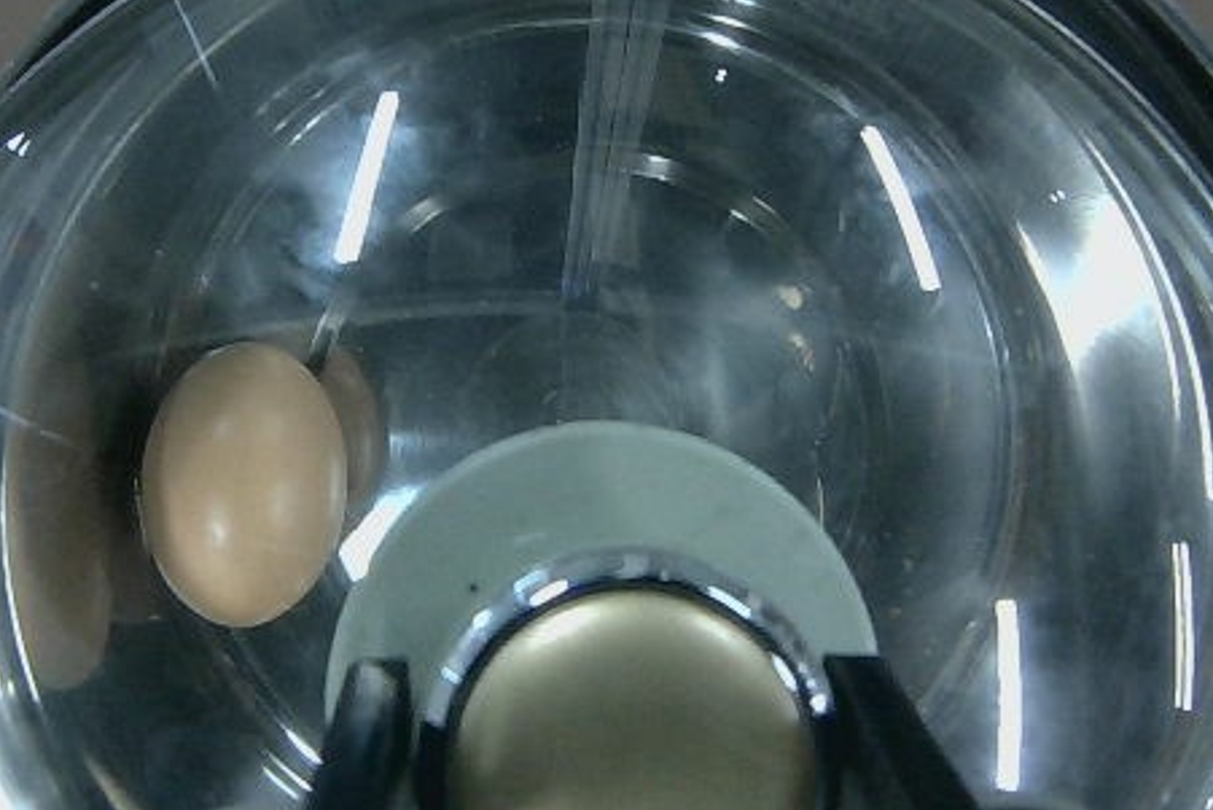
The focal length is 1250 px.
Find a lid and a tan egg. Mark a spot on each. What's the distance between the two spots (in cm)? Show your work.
Lid: at (587, 4), depth ≈ 24.3 cm
Tan egg: at (248, 448), depth ≈ 25.2 cm
Offset in the image plane ≈ 11.1 cm
Depth offset = 25.2 − 24.3 = 0.9 cm
Distance = √(offset in the image plane² + depth offset²) = √(11.1² + 0.9²) = 11.1 cm
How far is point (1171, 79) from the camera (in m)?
0.194
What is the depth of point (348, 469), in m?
0.266
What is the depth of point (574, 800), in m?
0.130
